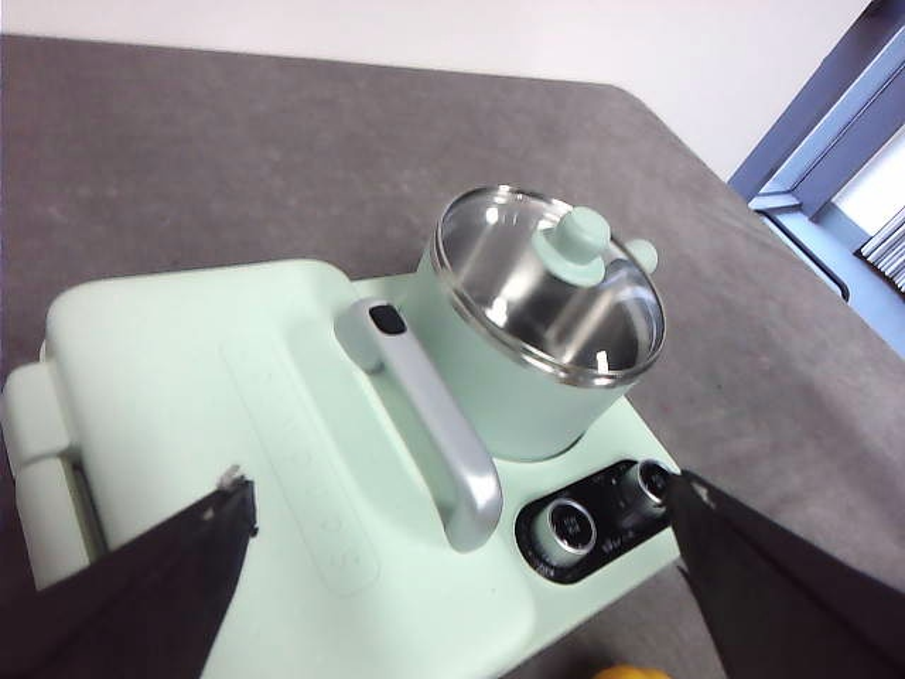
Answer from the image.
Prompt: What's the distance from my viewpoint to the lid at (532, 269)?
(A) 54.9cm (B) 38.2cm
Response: B

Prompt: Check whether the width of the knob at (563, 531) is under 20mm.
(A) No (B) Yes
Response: A

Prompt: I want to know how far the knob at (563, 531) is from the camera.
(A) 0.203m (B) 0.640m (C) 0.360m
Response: C

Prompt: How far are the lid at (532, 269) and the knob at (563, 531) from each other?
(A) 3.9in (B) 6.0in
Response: B

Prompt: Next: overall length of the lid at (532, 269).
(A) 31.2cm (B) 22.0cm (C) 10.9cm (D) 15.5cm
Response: D

